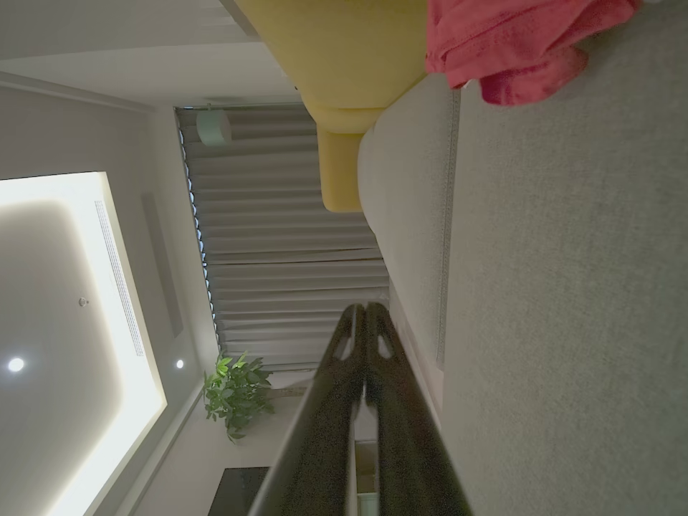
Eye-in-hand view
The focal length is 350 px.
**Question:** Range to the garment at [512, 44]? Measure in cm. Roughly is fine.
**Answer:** 15 cm.

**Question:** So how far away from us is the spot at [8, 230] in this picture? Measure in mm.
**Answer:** 1957 mm.

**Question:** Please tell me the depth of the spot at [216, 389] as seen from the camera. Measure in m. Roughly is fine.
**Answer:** 3.32 m.

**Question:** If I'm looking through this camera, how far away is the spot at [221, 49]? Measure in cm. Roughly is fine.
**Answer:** 170 cm.

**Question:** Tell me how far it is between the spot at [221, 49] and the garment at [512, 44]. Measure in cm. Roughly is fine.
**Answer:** 189 cm.

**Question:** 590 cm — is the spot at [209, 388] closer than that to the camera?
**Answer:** Yep.

